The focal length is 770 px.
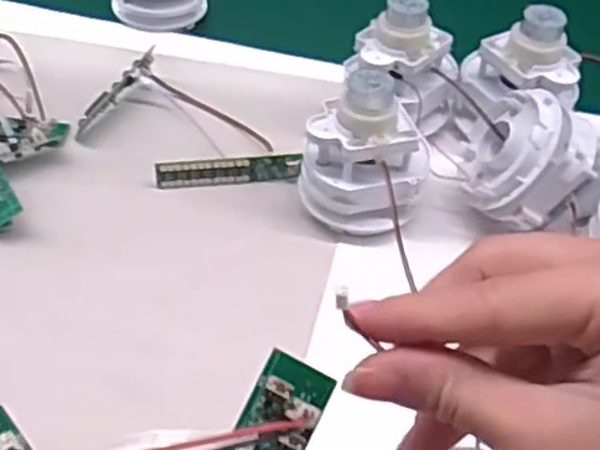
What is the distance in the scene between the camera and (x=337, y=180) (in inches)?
16.40

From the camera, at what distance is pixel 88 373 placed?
376 millimetres

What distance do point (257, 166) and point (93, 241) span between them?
106mm

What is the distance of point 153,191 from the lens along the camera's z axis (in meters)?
0.453

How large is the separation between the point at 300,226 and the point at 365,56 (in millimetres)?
109

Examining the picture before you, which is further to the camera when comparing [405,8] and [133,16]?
[133,16]

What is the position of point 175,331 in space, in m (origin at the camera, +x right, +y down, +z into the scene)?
(-0.065, 0.056, 0.397)

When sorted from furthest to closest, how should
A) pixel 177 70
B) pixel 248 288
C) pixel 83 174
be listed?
pixel 177 70
pixel 83 174
pixel 248 288

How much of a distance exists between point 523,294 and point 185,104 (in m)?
0.356

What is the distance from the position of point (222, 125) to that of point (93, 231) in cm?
11.1

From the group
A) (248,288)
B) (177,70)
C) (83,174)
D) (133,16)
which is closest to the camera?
(248,288)

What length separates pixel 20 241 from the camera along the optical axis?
423 millimetres

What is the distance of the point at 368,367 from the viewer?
0.188 metres

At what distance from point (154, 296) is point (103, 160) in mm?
104

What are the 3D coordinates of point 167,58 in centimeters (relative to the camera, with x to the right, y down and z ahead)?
(-8.9, -11.1, 51.2)

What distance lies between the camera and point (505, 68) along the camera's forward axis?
1.521ft

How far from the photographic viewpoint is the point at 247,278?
16.64 inches

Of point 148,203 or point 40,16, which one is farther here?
point 40,16

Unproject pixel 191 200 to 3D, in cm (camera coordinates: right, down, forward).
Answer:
(-6.5, -1.5, 45.3)

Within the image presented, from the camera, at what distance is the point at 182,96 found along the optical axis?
0.508 metres

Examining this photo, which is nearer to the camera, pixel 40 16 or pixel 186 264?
pixel 186 264

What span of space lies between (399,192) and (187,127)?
14.9 centimetres

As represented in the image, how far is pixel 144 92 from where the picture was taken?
1.650 ft
